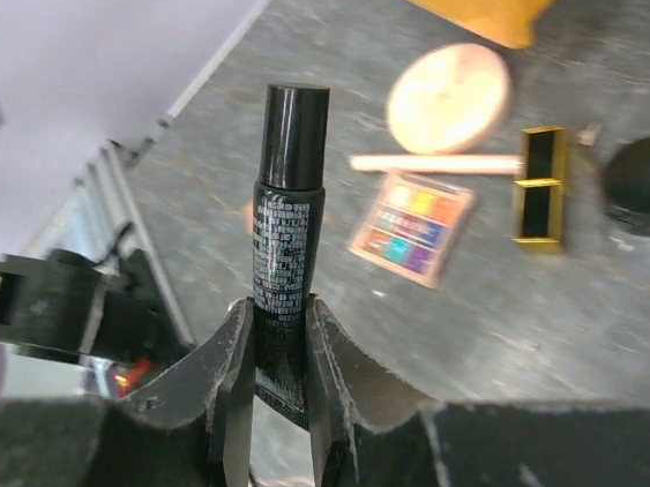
From where this photo was taken, how far away is the surface at (341, 157)?
1: 0.43m 2: 0.87m 3: 1.79m
Answer:
1: 0.43m
Is the surface at (256, 356) or is the surface at (62, 326) the farther one from the camera?
1: the surface at (62, 326) 2: the surface at (256, 356)
Answer:
1: the surface at (62, 326)
How far does the surface at (169, 143) lie from the point of view of this shot?
1: 2.73m 2: 0.59m 3: 5.89m 4: 1.26m
Answer:
2: 0.59m
the depth at the surface at (17, 298)?
1: 0.36m 2: 1.50m 3: 0.74m 4: 3.05m
Answer:
1: 0.36m
Roughly how far is the surface at (256, 356) from the surface at (341, 157) in the actual scene?
1: 0.17m 2: 0.31m
Answer:
2: 0.31m
Report the depth value at the surface at (147, 142).
1: 0.65m 2: 0.31m
Answer:
1: 0.65m
What's the distance to the surface at (503, 170) from the camera position?
1: 0.23m 2: 0.33m
Answer:
2: 0.33m
